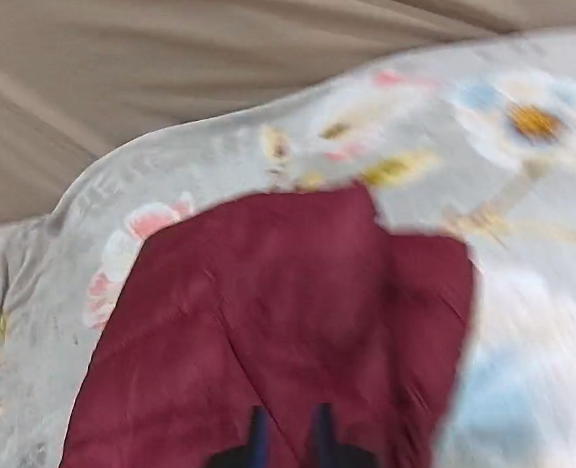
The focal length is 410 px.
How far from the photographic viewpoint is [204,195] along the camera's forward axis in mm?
497

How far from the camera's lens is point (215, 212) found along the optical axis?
0.265 m

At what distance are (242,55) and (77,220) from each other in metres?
0.362

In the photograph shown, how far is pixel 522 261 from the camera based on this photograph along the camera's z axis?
0.260m

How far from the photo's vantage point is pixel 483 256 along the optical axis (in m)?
0.279

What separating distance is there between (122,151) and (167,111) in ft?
0.310

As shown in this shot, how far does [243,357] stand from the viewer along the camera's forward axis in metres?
0.197

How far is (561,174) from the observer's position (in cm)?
28.7

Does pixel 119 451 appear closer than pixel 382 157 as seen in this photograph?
Yes

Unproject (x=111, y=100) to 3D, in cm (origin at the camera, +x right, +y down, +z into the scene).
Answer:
(-26.6, -21.7, 55.7)

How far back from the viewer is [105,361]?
23.9 centimetres

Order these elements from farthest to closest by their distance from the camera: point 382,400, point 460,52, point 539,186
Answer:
point 460,52, point 539,186, point 382,400

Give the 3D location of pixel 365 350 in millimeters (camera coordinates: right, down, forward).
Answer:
(37, 54, 183)

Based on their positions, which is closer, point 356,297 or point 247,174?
point 356,297

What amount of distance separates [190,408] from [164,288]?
87 mm

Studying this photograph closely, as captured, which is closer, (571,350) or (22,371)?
(571,350)

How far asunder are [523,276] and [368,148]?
20.5 centimetres

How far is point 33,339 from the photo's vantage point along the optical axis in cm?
49.6

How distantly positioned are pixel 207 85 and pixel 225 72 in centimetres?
3.2

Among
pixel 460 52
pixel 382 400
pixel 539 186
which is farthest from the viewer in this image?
pixel 460 52

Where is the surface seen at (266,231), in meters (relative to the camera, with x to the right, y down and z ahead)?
(-0.013, -0.002, 0.236)

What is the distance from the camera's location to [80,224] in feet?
1.937

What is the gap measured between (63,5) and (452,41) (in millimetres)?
524
